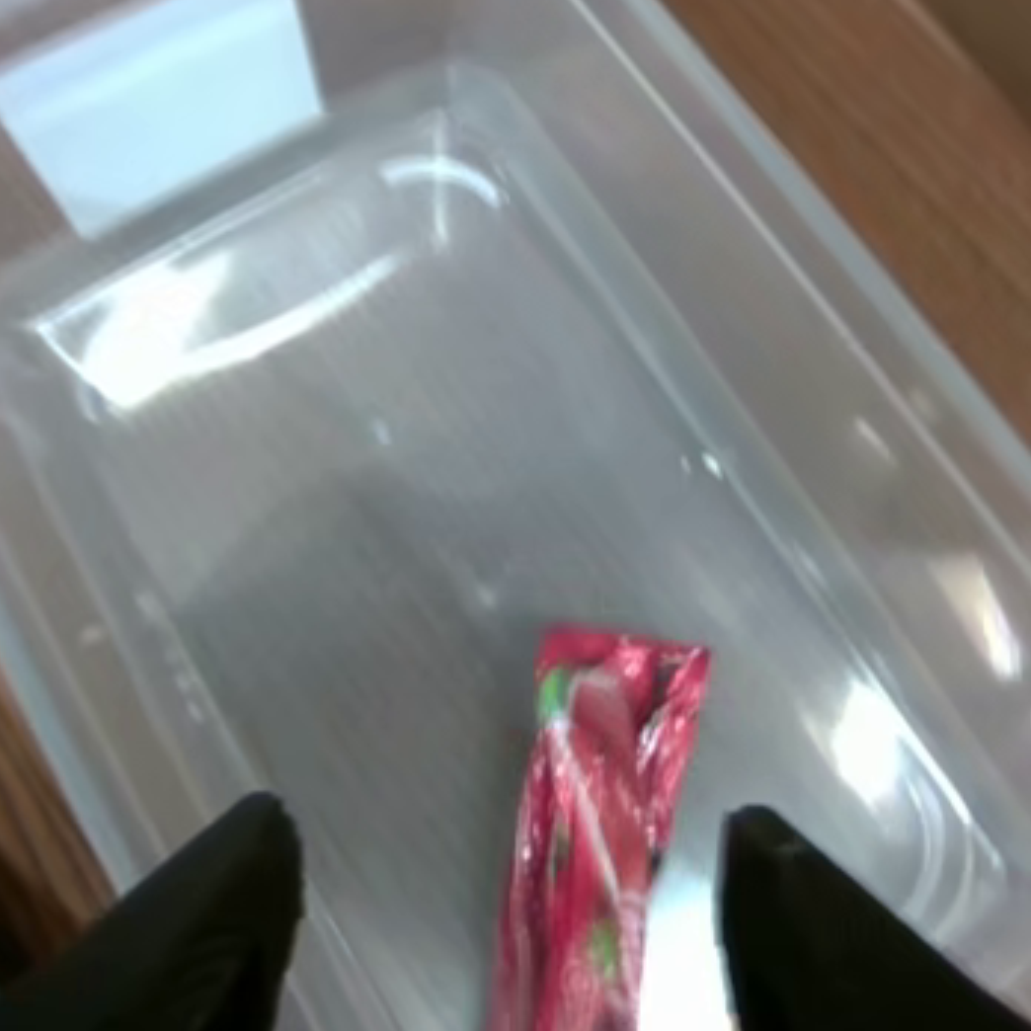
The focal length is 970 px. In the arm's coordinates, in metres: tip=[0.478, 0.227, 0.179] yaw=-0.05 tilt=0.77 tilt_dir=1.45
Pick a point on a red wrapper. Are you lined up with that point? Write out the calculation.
Red wrapper: at (617, 682)
Where the gripper would land if lowered straight down: (463, 823)
Error right in the image: about 0.040 m
Error up in the image: about 0.036 m
Image right, in the arm's axes = (cos(yaw), sin(yaw)) = (cos(-0.05), sin(-0.05)) = (0.999, -0.050)
Image up, in the arm's axes = (-sin(yaw), cos(yaw)) = (0.050, 0.999)
Move = error right * image right + error up * image up = 0.040 * (0.999, -0.050) + 0.036 * (0.050, 0.999) = (0.042, 0.034) m
Goal = tip + move = (0.478, 0.227) + (0.042, 0.034) = (0.520, 0.261) m
Length of the move = sqrt(0.042^2 + 0.034^2) = 0.054 m
Lined up (within 0.02 m)? 0.054 >= 0.02, so no
